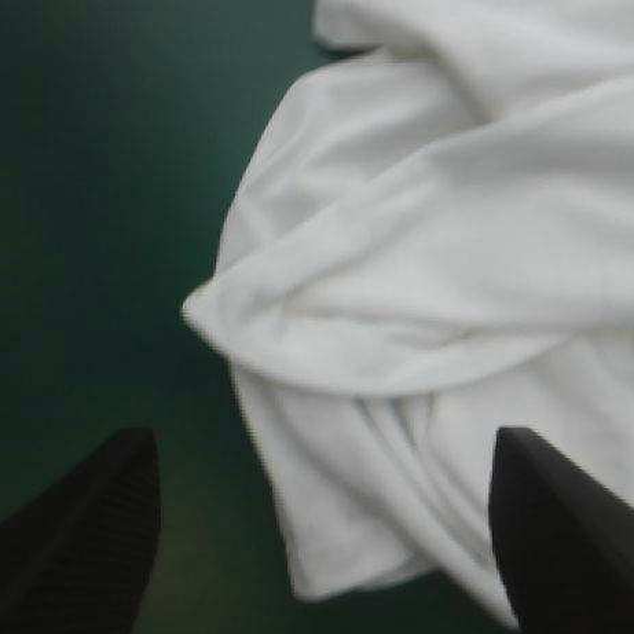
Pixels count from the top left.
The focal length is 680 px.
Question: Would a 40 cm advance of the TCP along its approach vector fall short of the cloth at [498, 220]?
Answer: nope

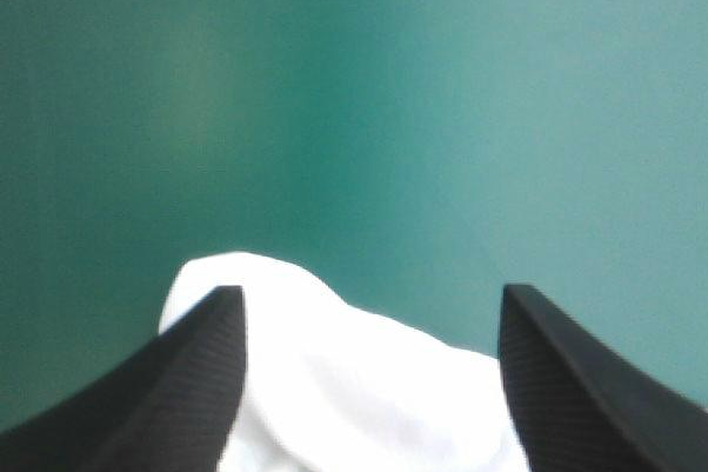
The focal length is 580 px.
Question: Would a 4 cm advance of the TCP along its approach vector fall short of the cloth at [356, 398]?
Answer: yep

